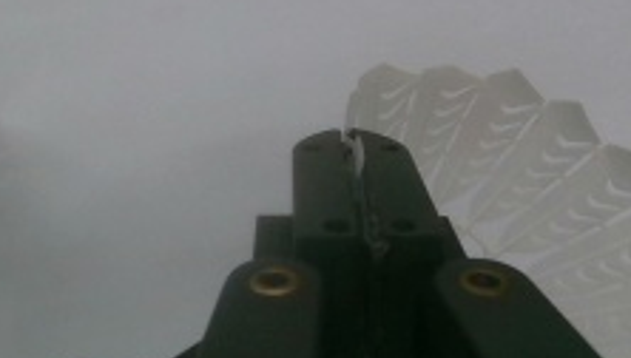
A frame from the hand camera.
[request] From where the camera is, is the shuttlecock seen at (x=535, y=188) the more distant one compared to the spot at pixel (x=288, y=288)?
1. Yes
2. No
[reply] 1.
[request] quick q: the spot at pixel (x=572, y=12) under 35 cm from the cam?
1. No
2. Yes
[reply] 2.
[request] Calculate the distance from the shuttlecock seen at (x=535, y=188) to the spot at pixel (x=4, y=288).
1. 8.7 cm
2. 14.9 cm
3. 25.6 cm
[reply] 2.
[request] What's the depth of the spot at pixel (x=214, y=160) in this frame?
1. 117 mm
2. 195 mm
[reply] 2.
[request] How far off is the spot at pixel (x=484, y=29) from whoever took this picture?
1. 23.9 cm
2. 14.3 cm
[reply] 1.
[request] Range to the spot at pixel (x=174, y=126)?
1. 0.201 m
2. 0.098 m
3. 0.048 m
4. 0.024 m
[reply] 1.
